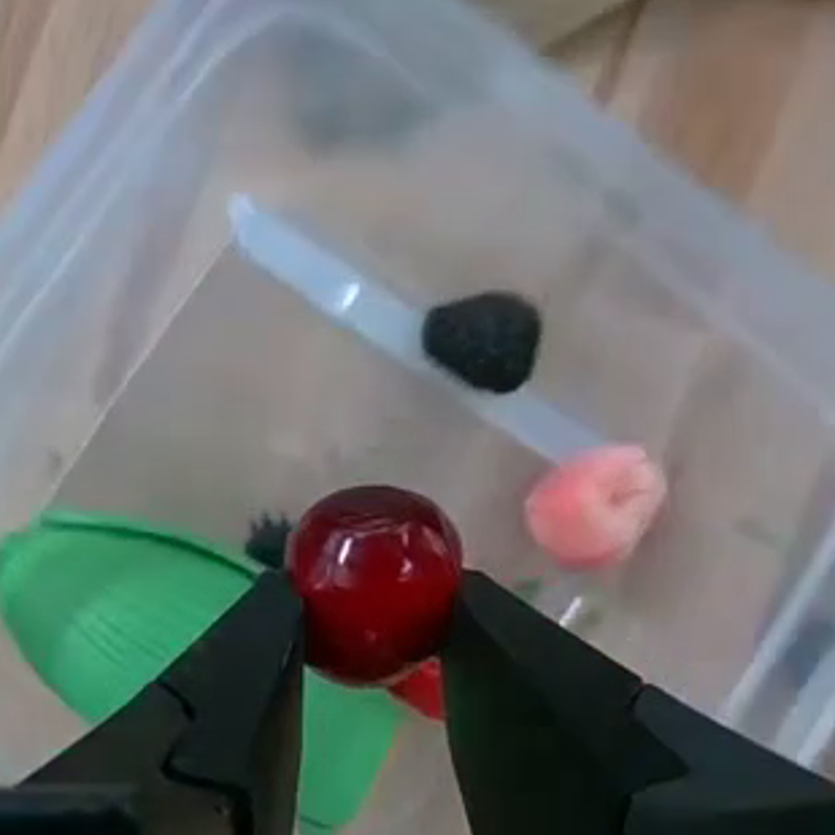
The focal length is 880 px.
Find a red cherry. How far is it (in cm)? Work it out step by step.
Position in the image: (374, 547)
Edge pixels: (374, 487), (374, 682)
Size in pixels = 682 - 487 = 195 px
Actual size ≈ 2.2 cm
Depth = focal length * actual size / size in pixels = 880 * 2.2 / 195 = 9.9 cm
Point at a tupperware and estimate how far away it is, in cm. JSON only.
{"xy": [328, 168], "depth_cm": 20.9}
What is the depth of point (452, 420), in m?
0.216
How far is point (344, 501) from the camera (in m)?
0.103
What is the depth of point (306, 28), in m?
0.206
